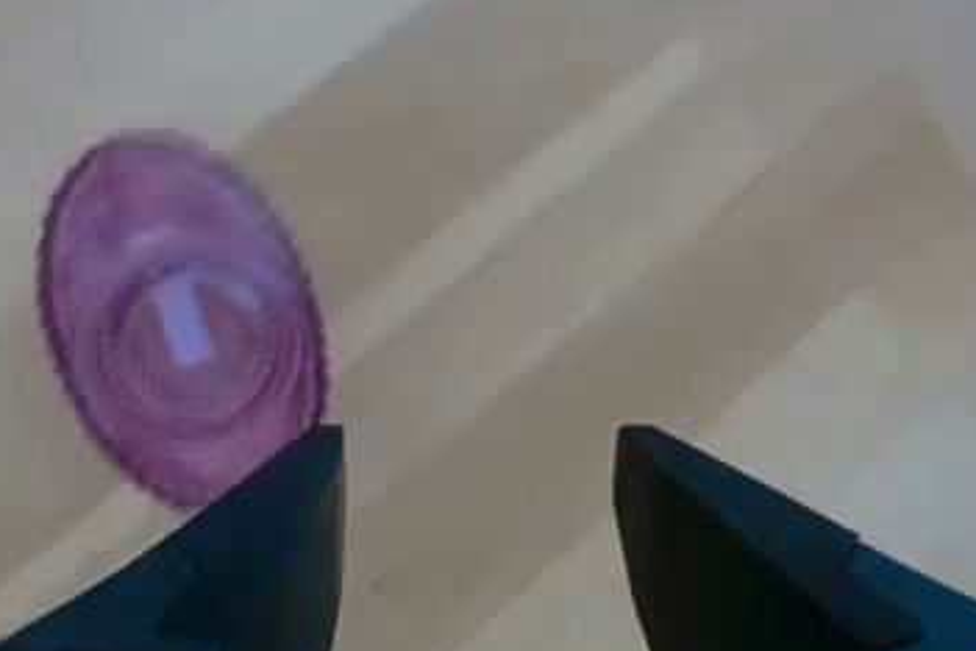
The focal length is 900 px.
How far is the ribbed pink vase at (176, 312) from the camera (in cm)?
14.0
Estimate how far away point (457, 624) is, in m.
0.240
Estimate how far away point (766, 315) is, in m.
0.255
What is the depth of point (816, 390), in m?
0.263
